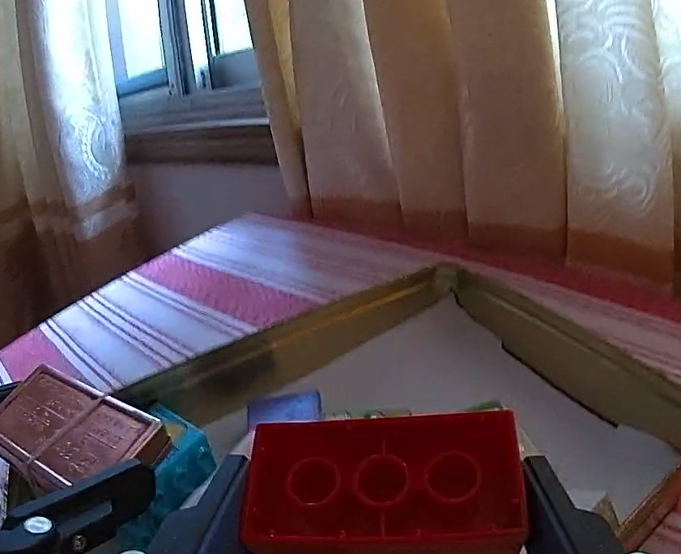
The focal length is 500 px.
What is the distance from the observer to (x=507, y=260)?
0.41m

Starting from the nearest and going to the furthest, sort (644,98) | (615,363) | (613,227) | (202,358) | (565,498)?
1. (565,498)
2. (615,363)
3. (202,358)
4. (644,98)
5. (613,227)

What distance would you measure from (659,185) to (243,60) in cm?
66.9

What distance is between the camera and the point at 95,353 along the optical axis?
0.37m

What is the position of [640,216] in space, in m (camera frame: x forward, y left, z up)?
(0.324, -0.224, 0.051)

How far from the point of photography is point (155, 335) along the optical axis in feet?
1.25

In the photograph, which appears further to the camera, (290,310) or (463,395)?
(290,310)

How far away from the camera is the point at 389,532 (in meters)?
0.09

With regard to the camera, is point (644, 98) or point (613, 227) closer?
point (644, 98)

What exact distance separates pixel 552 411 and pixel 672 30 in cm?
29.5

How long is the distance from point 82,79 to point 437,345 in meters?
0.78

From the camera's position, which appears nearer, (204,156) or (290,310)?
(290,310)

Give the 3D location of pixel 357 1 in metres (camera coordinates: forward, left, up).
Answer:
(0.384, -0.010, 0.240)

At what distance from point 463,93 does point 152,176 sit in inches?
25.09

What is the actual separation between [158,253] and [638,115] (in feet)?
2.79

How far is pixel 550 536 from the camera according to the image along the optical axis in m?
0.08

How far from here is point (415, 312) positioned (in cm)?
31.0

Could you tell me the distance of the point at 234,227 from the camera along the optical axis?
0.58 metres

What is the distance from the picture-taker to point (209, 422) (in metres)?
0.26

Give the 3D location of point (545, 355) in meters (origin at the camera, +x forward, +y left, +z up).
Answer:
(0.250, -0.110, -0.041)

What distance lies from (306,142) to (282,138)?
0.113 ft

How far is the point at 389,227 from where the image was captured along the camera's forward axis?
502mm

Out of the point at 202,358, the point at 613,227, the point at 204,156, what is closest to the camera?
the point at 202,358
